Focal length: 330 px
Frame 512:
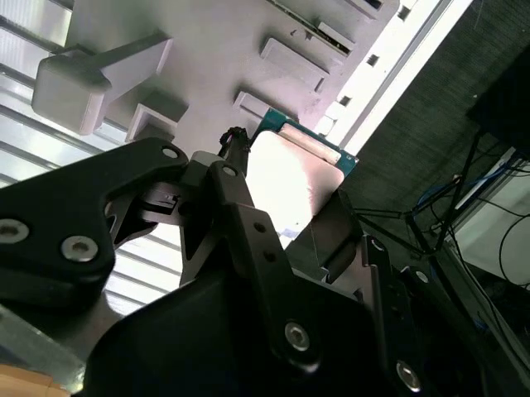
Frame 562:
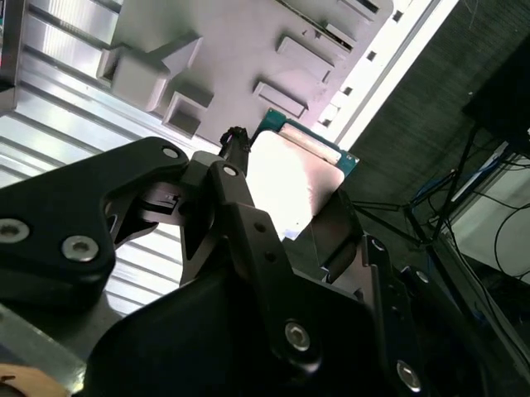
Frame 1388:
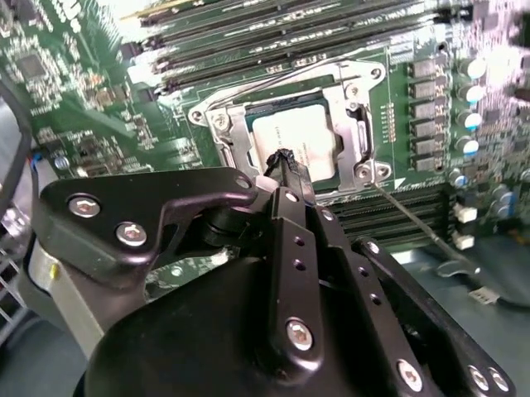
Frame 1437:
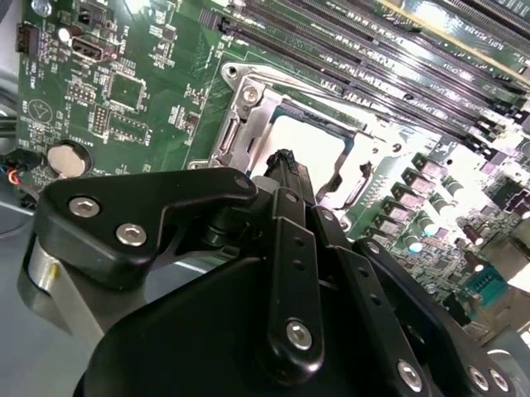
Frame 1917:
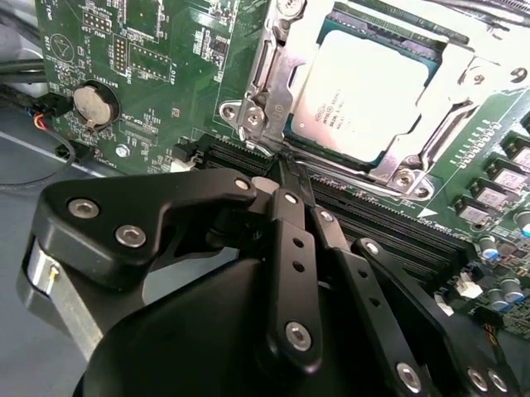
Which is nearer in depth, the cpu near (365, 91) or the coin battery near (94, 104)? Looks like the cpu.
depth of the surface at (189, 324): About 6 centimeters.
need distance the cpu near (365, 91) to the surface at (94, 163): Somewhere around 15 centimeters.
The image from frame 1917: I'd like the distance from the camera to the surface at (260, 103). I'd estimate 14 centimeters.
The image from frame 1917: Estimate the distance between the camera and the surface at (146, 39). 14 centimeters from the camera.
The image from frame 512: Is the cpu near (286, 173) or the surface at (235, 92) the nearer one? The cpu near (286, 173).
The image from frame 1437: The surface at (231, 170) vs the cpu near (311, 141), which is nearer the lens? The closer one is the surface at (231, 170).
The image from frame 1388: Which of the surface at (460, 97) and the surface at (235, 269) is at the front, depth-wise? The surface at (235, 269), it seems.
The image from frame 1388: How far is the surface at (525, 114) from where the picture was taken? It's 17 centimeters away.
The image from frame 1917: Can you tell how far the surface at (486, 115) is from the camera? It's roughly 12 centimeters from the lens.
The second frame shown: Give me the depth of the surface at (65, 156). Somewhere near 39 centimeters.
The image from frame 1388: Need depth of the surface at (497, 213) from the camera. Estimated at 20 centimeters.
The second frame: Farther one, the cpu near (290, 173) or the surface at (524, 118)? Probably the surface at (524, 118).
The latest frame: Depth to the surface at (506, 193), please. I'd estimate 14 centimeters.
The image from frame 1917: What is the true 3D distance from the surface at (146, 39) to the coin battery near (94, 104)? approx 4 centimeters
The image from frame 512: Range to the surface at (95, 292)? The depth is 6 centimeters.
